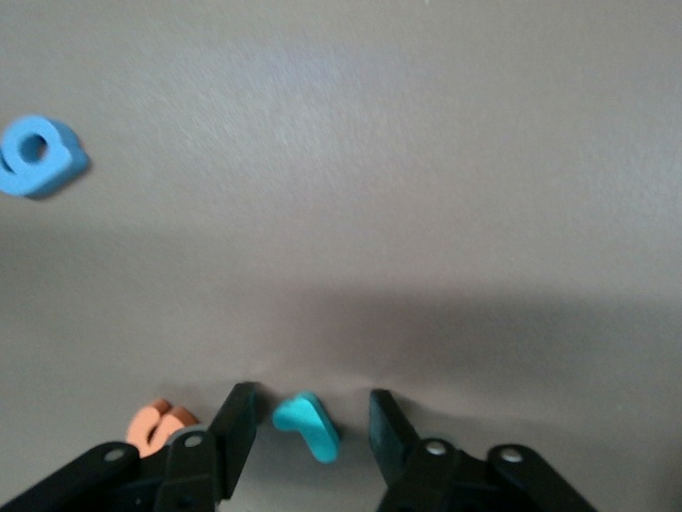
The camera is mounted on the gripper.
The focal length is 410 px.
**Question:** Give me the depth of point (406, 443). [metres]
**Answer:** roughly 0.114 metres

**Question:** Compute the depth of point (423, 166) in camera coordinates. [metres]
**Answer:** roughly 0.145 metres

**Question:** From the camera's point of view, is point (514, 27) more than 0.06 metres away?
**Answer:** yes

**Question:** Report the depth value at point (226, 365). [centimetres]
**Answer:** roughly 15.8 centimetres

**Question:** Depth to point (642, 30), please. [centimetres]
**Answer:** roughly 13.5 centimetres

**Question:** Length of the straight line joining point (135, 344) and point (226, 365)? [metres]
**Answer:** roughly 0.037 metres

